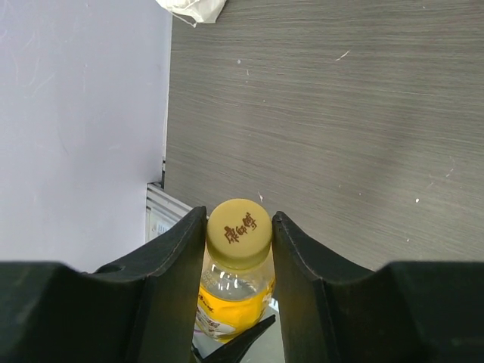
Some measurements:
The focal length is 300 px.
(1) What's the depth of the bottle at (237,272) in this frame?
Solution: 0.135 m.
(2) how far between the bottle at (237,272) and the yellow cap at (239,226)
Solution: 0.023 m.
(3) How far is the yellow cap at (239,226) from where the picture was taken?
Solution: 0.130 m.
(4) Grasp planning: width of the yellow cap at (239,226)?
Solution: 0.028 m.
